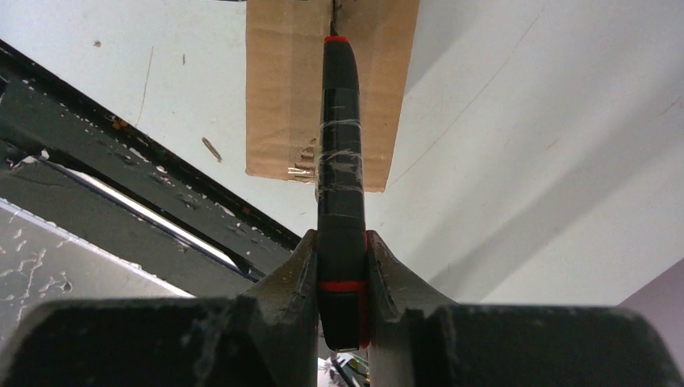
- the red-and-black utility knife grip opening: 17 mm
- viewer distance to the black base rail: 342 mm
